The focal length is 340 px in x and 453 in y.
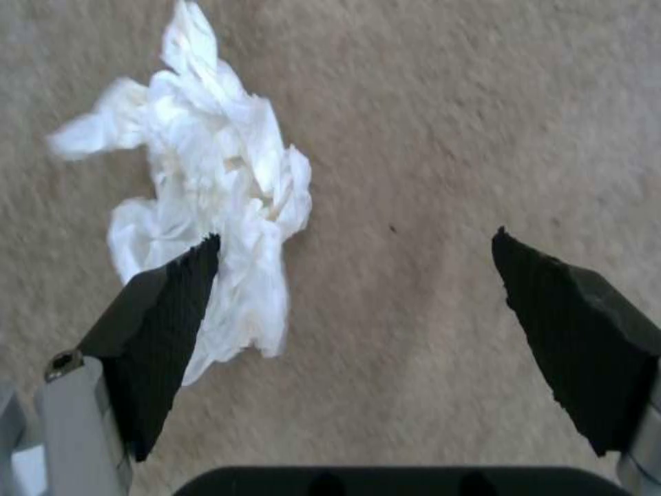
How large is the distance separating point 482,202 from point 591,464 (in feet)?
0.327

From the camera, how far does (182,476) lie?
141 millimetres

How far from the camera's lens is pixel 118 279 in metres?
0.141

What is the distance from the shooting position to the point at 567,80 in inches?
5.88

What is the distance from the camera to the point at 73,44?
143mm

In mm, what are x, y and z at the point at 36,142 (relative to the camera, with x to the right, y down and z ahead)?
(-125, -34, 141)

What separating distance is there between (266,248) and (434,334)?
0.077m

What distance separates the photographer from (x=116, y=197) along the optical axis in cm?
14.2

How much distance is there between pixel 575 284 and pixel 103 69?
18.2 centimetres

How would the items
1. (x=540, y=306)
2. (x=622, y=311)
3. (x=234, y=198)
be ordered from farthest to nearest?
1. (x=234, y=198)
2. (x=540, y=306)
3. (x=622, y=311)

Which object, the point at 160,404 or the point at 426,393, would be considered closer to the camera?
the point at 160,404

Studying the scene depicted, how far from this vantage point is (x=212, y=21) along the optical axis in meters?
0.145

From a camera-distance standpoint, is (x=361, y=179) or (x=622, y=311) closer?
(x=622, y=311)

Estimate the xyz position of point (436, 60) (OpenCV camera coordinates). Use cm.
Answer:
(4.7, -6.3, 14.8)

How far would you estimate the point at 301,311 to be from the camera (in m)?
0.143

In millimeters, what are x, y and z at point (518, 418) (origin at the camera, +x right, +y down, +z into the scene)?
(82, 56, 146)

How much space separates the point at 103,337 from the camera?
0.074m

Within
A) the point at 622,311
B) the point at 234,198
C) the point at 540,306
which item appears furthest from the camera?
the point at 234,198

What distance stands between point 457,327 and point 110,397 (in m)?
0.127

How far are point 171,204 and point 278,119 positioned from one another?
0.051 meters

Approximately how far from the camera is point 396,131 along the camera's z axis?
0.146 metres

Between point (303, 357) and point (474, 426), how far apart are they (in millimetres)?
78

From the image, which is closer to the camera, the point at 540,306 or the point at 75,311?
the point at 540,306
